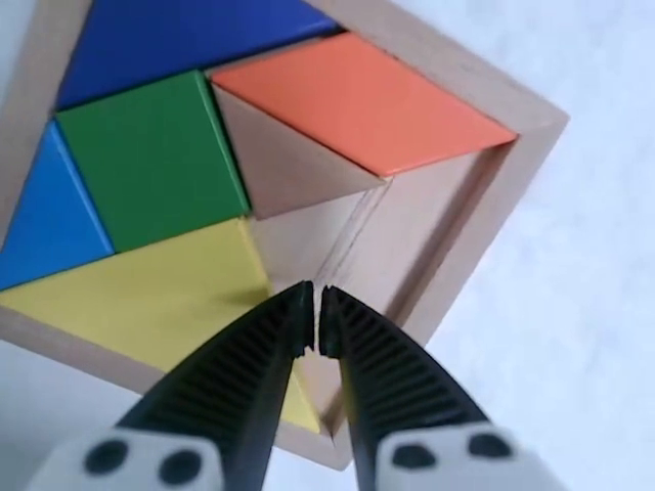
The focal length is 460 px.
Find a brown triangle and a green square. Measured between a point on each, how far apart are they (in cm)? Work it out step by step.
Brown triangle: pixel (290, 173), depth ≈ 11.8 cm
Green square: pixel (148, 145), depth ≈ 11.3 cm
Difference across the image ≈ 3.4 cm
Depth difference = 11.8 - 11.3 = 0.5 cm
Straight-line distance = √(difference across the image² + depth difference²) = √(3.4² + 0.5²) = 3.4 cm
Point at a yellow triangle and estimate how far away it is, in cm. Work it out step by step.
Location: (150, 302)
Edges: (122, 254), (158, 367)
Size in pixels = √((158 - 122)² + (367 - 254)²) = 119 px
Real size ≈ 3.4 cm
Depth = focal length × real size / size in pixels = 460 × 3.4 / 119 = 13.1 cm
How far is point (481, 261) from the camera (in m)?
0.136
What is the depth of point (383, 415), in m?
0.086
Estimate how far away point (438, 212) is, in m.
0.130
